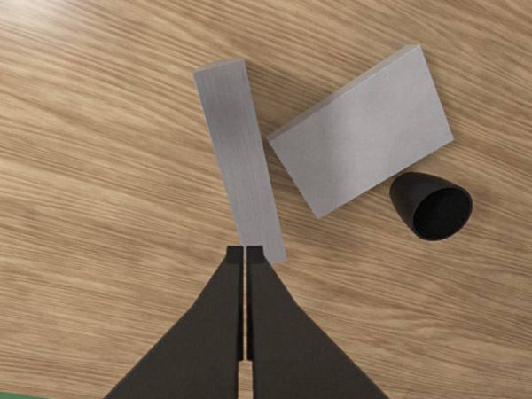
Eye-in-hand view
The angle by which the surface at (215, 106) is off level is 0°.
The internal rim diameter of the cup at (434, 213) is 5.2 centimetres.
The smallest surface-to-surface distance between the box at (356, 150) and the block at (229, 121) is 1.1 centimetres.
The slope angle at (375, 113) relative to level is 0°.
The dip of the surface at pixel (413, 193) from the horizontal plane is 87°.
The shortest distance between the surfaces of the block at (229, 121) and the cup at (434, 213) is 11.9 centimetres.
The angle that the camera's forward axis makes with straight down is 27°.
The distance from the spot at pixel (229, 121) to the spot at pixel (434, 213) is 24.3 centimetres.
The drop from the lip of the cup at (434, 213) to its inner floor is 4.8 centimetres.
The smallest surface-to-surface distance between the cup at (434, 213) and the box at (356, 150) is 1.2 centimetres.
